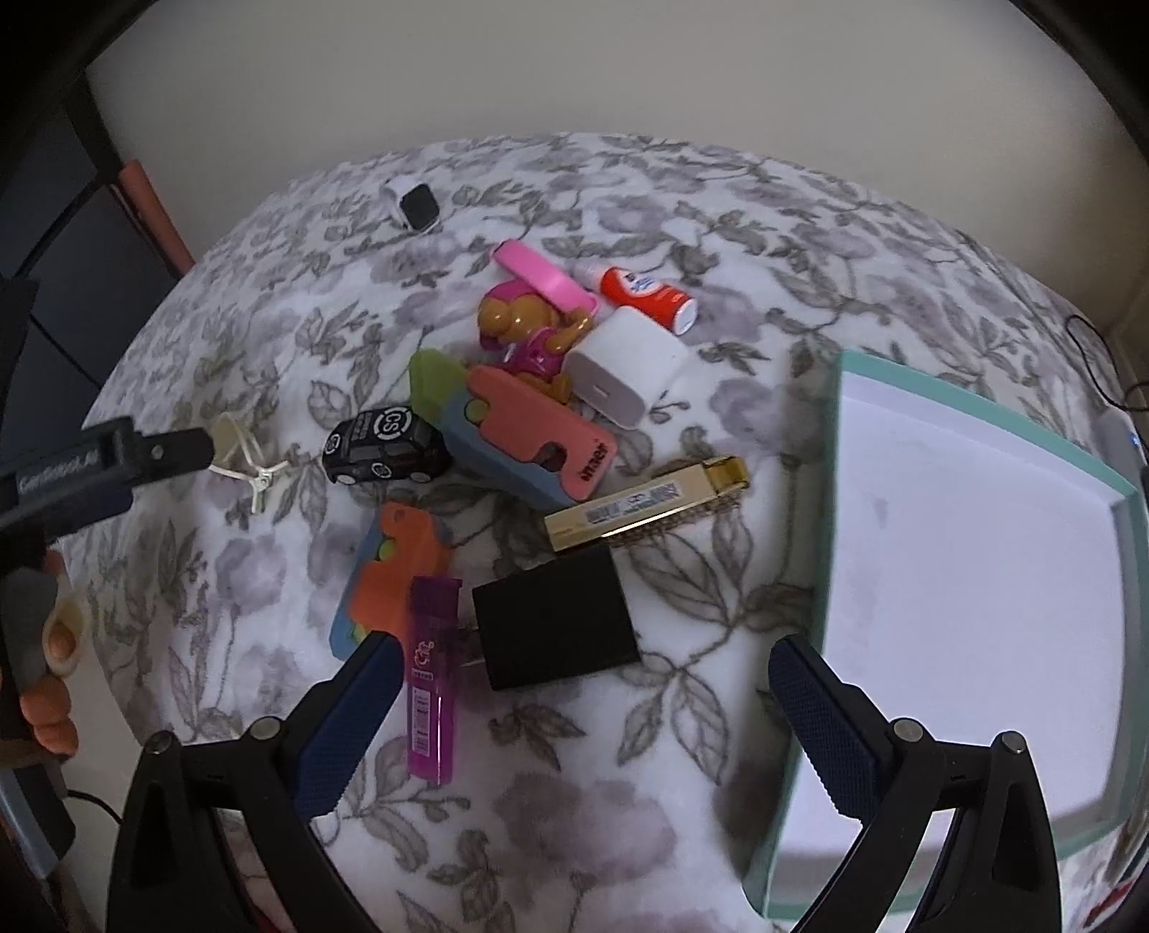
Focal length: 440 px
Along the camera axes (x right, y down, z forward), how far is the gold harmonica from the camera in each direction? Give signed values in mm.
(24, -1, 161)
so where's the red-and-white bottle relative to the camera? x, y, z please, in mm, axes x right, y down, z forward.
(34, -113, 211)
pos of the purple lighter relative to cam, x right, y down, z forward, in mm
(-53, 62, 142)
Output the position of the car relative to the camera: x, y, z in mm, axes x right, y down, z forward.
(-88, -27, 181)
